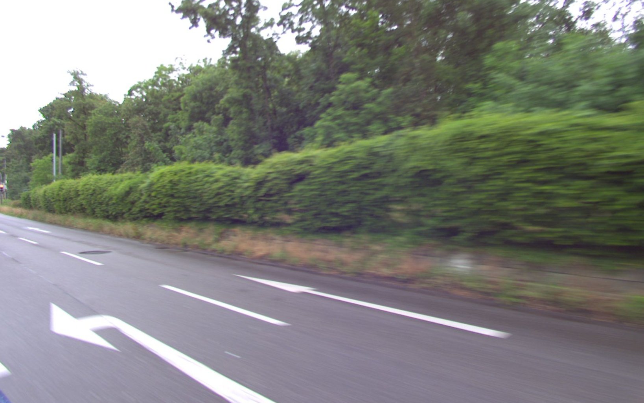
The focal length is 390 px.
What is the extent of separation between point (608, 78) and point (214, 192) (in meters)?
10.8

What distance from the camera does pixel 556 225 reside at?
232 inches

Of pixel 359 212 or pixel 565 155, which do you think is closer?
pixel 565 155

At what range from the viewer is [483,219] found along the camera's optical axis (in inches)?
257

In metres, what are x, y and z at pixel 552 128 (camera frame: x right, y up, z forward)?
(3.22, 0.99, 5.71)

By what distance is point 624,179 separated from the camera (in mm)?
5214

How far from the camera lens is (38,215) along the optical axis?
26.5 meters

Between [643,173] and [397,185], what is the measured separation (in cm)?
350

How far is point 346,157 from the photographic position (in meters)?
8.15

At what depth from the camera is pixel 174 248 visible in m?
12.1

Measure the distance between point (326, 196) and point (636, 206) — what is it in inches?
202

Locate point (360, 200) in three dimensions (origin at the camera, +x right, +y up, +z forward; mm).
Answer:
(782, 13, 8154)

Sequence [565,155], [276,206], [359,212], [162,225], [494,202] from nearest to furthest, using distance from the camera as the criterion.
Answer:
1. [565,155]
2. [494,202]
3. [359,212]
4. [276,206]
5. [162,225]

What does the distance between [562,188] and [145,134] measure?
2852cm

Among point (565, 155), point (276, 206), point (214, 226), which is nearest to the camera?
point (565, 155)

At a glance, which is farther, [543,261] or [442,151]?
[442,151]

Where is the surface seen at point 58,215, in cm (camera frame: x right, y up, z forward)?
(-1558, -79, 2228)

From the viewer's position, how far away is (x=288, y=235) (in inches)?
378

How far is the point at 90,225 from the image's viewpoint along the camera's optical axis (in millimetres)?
18488

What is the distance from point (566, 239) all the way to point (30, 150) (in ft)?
296

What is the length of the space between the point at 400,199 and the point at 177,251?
6.46 metres

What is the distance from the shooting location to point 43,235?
15082mm

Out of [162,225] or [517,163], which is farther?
[162,225]
